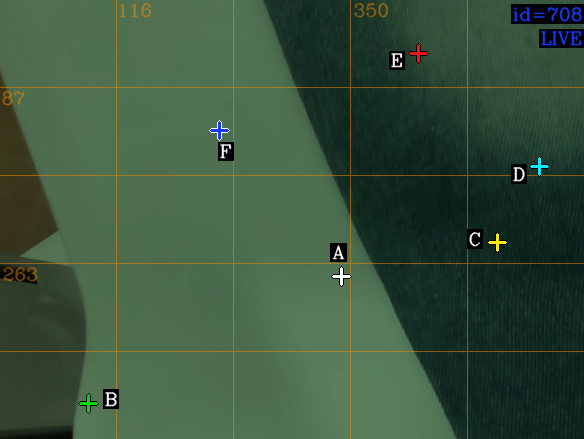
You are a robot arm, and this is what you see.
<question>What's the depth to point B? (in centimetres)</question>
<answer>26.4</answer>
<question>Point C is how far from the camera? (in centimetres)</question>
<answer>22.1</answer>
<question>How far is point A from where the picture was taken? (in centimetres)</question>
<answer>23.8</answer>
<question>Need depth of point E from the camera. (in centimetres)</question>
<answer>24.1</answer>
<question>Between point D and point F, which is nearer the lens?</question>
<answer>point D</answer>
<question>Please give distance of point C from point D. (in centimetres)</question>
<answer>2.5</answer>
